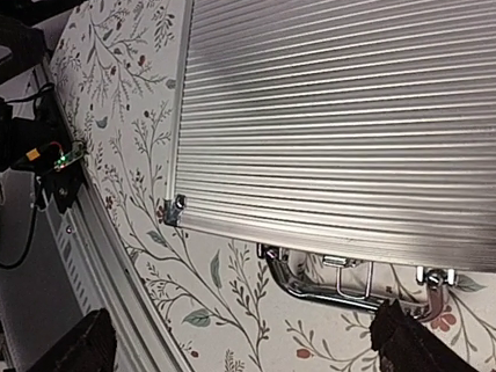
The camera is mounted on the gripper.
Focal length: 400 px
camera to the handle at (340, 298) distance pls
I need it in m. Leave out the unit. 0.209
How far left or right should I steer the arm to line up with the handle at (340, 298)? I need it in m. 0.057 right
